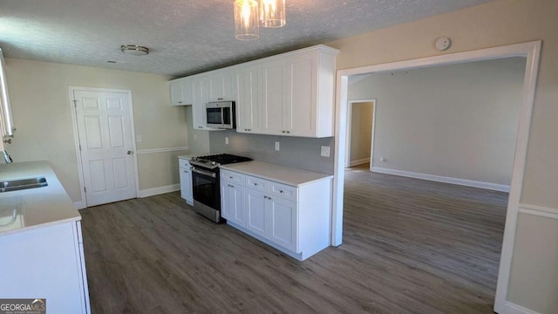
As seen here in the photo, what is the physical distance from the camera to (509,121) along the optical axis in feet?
18.1

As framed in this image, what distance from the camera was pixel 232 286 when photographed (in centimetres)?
256

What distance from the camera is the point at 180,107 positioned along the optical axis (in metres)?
5.76

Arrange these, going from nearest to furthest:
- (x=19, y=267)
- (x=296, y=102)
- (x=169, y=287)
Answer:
(x=19, y=267) < (x=169, y=287) < (x=296, y=102)

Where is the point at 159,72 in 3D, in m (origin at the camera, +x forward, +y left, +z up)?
(5.11, 2.31, 1.62)

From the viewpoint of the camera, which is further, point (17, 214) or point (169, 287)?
point (169, 287)

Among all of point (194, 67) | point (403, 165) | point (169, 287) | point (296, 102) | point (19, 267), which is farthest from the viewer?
point (403, 165)

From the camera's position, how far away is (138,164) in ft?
17.3

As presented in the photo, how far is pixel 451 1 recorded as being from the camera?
2.03 m

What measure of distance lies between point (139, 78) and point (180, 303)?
14.2 feet

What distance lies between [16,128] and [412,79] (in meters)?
8.05

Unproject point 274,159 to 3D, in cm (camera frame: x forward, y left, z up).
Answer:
(399, 7, -3)

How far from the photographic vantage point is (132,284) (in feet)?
8.48

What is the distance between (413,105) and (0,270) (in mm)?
7626

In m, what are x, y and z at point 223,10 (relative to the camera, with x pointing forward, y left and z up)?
(2.15, 0.45, 1.19)

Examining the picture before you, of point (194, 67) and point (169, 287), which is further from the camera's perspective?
point (194, 67)

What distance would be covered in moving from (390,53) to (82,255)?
10.4ft

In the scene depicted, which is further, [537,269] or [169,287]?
[169,287]

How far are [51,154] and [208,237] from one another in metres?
3.10

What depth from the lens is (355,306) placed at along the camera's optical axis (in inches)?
89.6

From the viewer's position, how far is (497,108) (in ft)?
18.4

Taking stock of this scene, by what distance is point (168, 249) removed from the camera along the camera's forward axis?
129 inches

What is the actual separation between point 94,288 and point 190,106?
3928 millimetres
